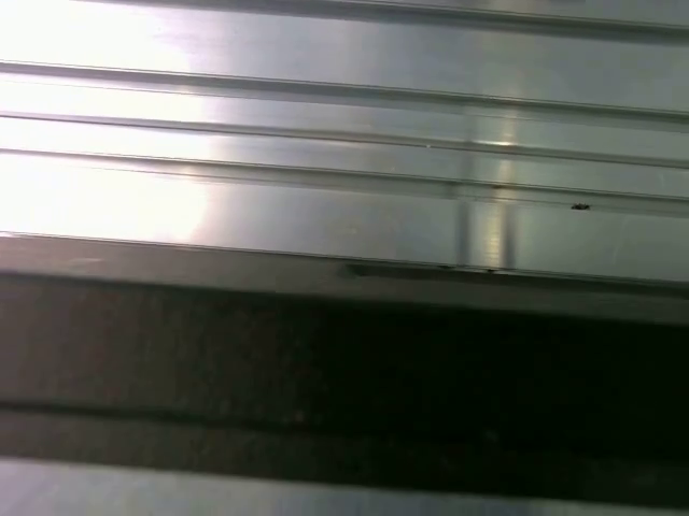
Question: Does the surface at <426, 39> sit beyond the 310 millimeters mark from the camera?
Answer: No.

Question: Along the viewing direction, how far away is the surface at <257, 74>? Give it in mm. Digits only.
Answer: 202

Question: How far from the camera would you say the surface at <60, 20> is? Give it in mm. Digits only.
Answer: 199

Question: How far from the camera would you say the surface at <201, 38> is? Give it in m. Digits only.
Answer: 0.200

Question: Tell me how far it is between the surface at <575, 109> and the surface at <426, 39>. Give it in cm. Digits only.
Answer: 8.0

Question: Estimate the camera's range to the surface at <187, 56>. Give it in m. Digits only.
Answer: 0.201

